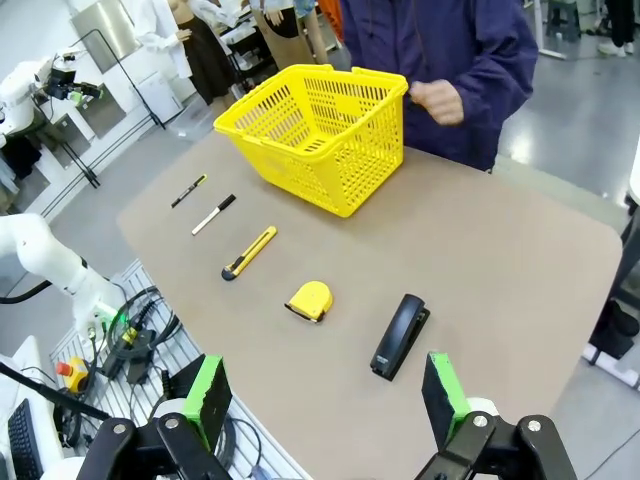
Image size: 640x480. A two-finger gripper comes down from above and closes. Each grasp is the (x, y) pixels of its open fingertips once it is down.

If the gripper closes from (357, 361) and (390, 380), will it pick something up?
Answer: No

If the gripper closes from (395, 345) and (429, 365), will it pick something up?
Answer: No

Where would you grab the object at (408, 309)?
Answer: [[381, 324], [420, 351]]

